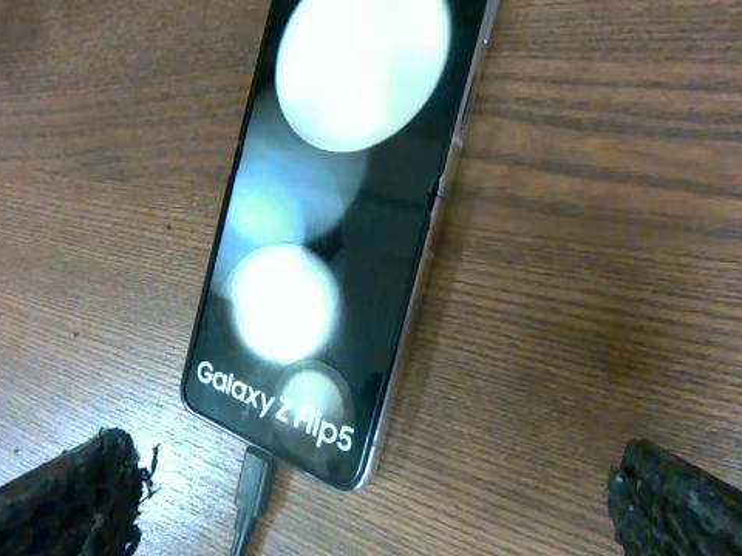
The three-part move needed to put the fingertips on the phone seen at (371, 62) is three millimetres to the left, sixty-seven millimetres up and eighty-two millimetres forward.
